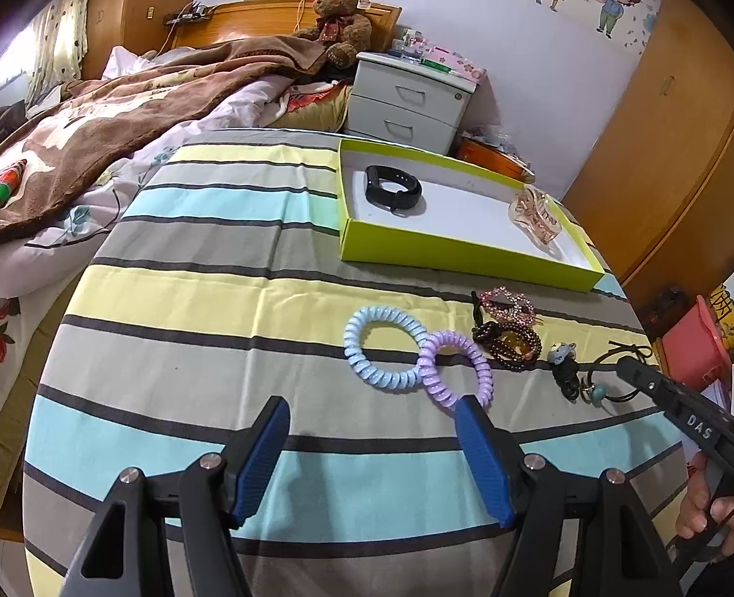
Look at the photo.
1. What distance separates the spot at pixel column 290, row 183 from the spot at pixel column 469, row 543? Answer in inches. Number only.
11.7
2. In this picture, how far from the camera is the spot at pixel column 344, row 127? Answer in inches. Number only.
38.6
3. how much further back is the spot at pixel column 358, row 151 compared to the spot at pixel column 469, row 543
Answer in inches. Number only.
7.0
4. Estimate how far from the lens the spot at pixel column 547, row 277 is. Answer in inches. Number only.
9.5
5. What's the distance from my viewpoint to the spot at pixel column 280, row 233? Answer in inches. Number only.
8.3
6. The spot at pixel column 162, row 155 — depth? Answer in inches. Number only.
14.8
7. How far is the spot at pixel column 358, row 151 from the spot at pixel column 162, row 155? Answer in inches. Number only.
13.9
